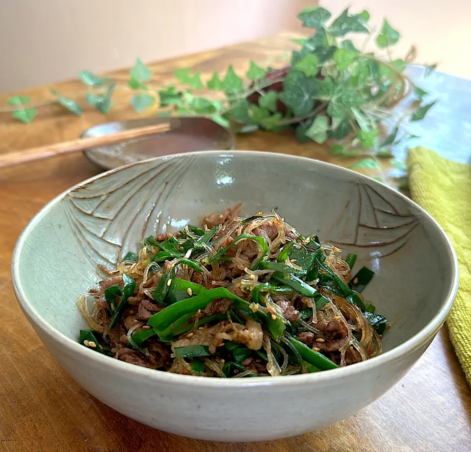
the bowl rim longest dimension: 173mm
the stir-fried dish at (235, 302) span: 137mm
the stir-fried dish at (235, 302)–the leafy plant sprig at (288, 92) distance: 253mm
the green ivy leaf at (298, 92) grasp width: 34mm
